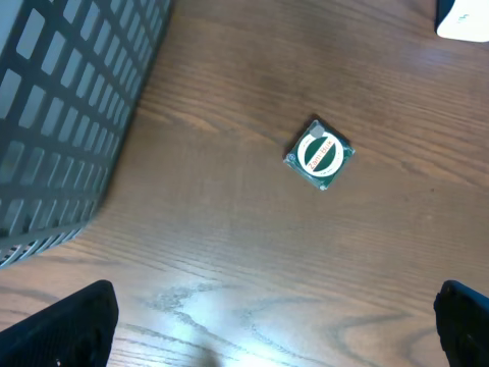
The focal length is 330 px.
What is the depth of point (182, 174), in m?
0.415
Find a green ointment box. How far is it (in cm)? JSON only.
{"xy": [322, 152], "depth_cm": 40.5}
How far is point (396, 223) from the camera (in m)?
0.431
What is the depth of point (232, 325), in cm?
40.5
